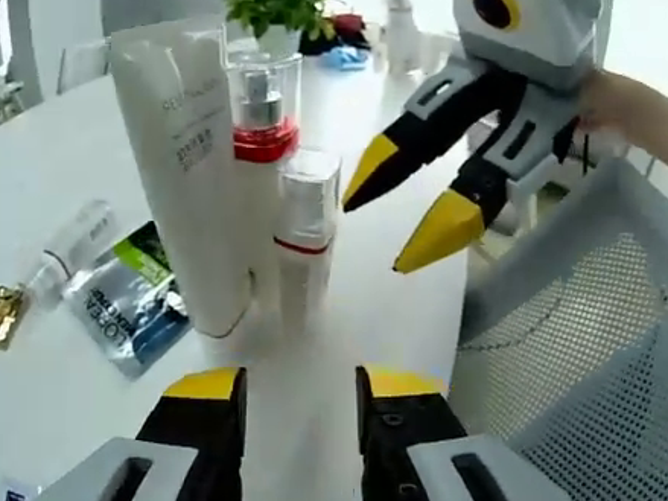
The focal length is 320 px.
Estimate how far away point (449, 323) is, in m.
0.213
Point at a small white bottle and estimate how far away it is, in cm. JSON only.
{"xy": [309, 175], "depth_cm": 13.9}
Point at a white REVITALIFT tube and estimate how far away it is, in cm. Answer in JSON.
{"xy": [168, 64], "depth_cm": 8.7}
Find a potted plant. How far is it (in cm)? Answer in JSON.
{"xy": [282, 3], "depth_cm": 80.3}
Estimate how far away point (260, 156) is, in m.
0.147
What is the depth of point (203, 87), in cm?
10.6
